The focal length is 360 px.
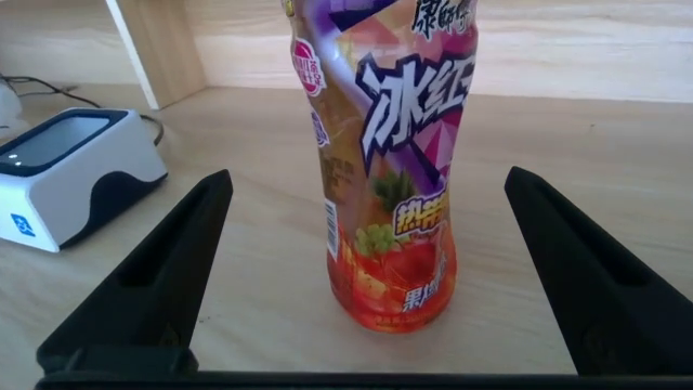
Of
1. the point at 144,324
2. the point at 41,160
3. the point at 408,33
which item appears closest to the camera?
the point at 144,324

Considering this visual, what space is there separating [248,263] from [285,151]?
15.1 cm

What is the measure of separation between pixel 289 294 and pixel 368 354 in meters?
0.062

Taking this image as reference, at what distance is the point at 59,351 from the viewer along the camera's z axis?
0.200 feet

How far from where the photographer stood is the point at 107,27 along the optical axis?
1.970 feet

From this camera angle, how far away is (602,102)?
0.369 m

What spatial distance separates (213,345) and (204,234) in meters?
0.122

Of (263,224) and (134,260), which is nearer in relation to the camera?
(134,260)

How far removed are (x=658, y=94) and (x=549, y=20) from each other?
0.433ft

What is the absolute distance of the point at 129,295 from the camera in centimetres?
7.2

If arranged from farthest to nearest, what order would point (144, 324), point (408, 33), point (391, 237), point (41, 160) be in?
point (41, 160)
point (391, 237)
point (408, 33)
point (144, 324)

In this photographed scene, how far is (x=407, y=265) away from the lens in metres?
0.150

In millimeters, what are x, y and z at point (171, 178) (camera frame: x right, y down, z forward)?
(-169, -16, 344)

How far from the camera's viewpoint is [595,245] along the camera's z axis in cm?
8.5

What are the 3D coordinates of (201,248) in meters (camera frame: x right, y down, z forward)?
(-0.038, 0.015, 0.095)

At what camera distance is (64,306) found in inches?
8.93

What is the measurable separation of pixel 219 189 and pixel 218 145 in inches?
12.03

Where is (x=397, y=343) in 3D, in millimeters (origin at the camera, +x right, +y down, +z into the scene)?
(27, 75, 178)

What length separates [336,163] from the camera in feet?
0.436

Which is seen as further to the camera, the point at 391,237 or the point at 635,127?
the point at 635,127

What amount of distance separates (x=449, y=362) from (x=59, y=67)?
913mm

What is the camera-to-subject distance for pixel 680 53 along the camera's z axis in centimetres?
32.7
